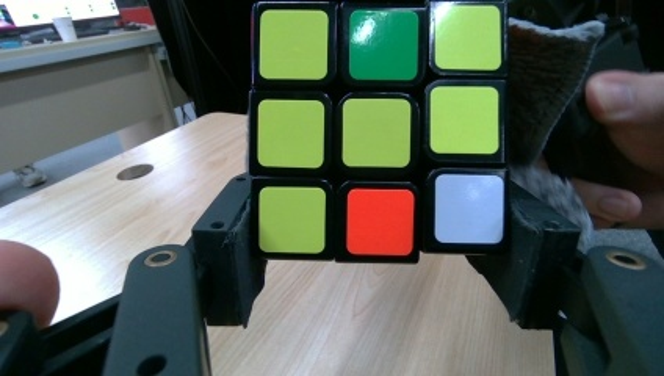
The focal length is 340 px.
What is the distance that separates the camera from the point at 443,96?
8.0 cm

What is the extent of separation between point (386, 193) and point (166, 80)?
6.329 feet

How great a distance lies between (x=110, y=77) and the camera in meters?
1.507

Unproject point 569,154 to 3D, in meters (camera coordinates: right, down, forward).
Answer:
(0.102, -0.014, 0.143)

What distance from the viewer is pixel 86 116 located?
4.788ft

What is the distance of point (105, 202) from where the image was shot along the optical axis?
1.349ft

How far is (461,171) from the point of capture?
81 mm

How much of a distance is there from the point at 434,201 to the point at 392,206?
0.010 meters

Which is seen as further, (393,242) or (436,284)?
(436,284)

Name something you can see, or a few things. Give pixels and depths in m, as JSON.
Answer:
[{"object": "cloth", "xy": [548, 86], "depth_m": 0.111}]

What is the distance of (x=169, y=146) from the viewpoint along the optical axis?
555mm

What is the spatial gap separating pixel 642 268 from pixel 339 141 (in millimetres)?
66

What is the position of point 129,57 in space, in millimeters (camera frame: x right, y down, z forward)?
(-931, -603, 1560)

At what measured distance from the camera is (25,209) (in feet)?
1.351

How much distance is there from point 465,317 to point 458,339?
2.0 cm

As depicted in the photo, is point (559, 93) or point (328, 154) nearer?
point (328, 154)

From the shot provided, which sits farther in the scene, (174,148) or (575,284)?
(174,148)

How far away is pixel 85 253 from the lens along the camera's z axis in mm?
331
